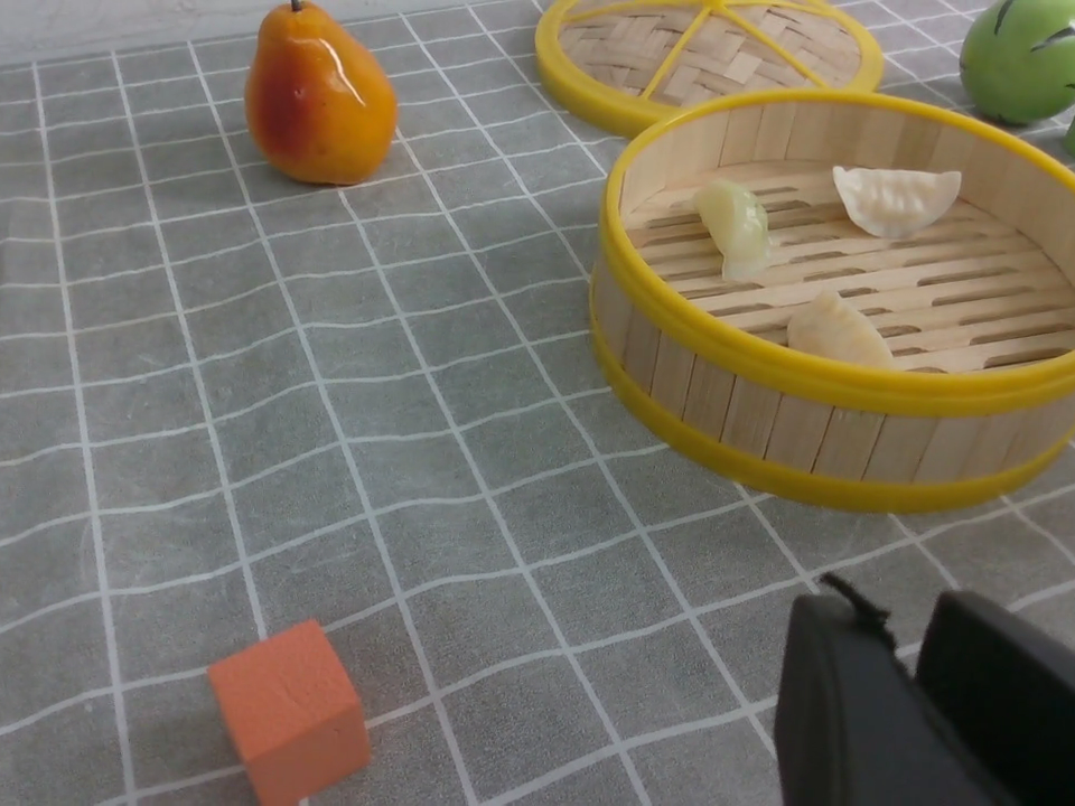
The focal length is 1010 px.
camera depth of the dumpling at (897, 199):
47 centimetres.
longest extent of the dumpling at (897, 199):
5 centimetres.
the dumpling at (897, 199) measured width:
3 centimetres.
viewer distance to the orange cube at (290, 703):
29 centimetres.
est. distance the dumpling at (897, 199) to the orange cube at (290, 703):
35 centimetres.
